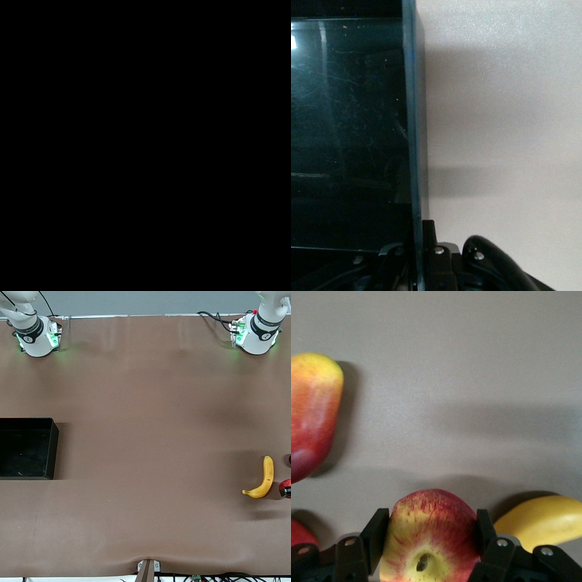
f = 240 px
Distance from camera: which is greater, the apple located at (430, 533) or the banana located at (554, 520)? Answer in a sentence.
The more distant is the banana.
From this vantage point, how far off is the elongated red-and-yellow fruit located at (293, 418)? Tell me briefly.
Roughly 18.5 centimetres from the viewpoint.
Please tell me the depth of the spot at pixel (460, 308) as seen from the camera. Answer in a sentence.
The spot at pixel (460, 308) sits about 21.3 centimetres away.
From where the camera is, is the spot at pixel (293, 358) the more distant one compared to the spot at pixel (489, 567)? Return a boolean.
true
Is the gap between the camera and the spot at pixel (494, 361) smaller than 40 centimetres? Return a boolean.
true
